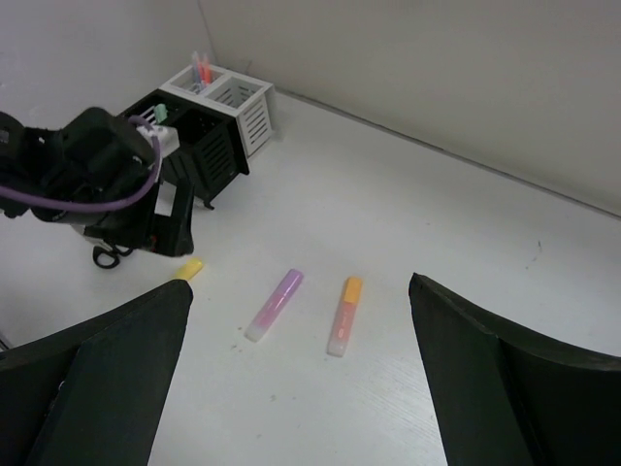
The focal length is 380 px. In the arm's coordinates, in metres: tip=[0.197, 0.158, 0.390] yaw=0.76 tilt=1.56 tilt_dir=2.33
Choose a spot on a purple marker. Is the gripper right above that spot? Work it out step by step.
Purple marker: at (292, 281)
Going straight down, the gripper lands at: (327, 459)
Error right in the image ≈ -0.044 m
Error up in the image ≈ 0.235 m
Image right, in the arm's axes = (cos(yaw), sin(yaw)) = (cos(0.76), sin(0.76)) = (0.725, 0.689)
Image up, in the arm's axes = (-sin(yaw), cos(yaw)) = (-0.689, 0.725)
Move = error right * image right + error up * image up = -0.044 * (0.725, 0.689) + 0.235 * (-0.689, 0.725) = (-0.194, 0.140) m
Goal = tip + move = (0.197, 0.158) + (-0.194, 0.140) = (0.003, 0.298) m
Distance to move = sqrt((-0.194)^2 + 0.140^2) = 0.239 m
Lined up (within 0.02 m)? 0.239 >= 0.02, so no
